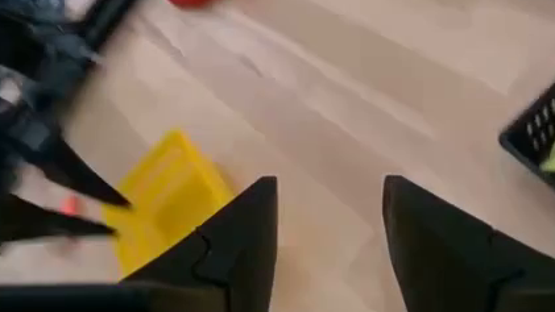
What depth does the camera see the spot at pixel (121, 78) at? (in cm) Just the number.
57.2
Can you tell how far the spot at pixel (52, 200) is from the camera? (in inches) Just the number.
21.9
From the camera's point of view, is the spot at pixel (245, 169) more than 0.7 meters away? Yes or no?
No.
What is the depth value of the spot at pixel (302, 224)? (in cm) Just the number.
36.9
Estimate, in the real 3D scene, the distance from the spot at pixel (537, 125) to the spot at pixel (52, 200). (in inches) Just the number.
21.4
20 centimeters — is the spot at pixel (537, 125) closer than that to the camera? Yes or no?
No.
